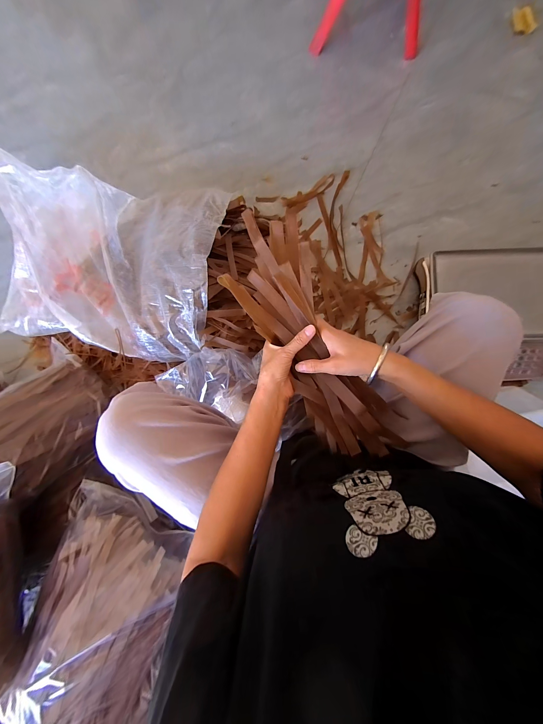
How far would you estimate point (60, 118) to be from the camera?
978 millimetres

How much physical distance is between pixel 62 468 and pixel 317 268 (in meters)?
0.90

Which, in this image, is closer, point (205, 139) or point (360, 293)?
point (360, 293)

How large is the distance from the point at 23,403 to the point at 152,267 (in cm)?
47.7

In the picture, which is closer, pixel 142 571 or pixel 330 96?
pixel 142 571

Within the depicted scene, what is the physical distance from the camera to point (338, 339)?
34.9cm

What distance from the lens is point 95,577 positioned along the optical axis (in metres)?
0.52

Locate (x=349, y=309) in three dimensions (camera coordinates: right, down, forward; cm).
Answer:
(24.4, -16.4, 78.8)

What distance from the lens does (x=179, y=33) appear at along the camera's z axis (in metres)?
0.90

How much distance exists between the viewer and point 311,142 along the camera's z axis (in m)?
0.88

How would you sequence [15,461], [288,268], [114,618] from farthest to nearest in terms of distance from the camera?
[15,461] → [114,618] → [288,268]

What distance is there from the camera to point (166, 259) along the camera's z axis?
0.62m

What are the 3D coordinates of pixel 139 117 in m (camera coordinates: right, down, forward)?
(-0.462, -0.859, 0.882)

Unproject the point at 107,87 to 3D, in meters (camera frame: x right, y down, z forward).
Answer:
(-0.854, -1.428, 1.307)

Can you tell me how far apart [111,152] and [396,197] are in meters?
1.08

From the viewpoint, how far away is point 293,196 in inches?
32.49

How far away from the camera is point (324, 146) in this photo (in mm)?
869

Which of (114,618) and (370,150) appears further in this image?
(370,150)

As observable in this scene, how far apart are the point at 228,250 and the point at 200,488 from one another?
1.942 feet

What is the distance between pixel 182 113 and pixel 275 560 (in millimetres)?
1297

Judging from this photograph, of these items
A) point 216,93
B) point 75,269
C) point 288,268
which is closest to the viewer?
point 288,268

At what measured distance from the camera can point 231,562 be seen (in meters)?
0.29

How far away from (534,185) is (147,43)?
55.31 inches
